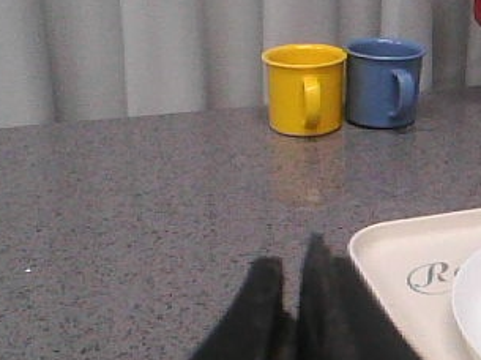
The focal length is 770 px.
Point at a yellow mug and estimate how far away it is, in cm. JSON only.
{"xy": [306, 79], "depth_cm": 66.6}
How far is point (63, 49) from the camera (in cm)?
73.4
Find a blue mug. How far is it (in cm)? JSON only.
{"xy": [384, 67], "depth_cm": 68.5}
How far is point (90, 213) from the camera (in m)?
0.558
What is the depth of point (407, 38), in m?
0.786
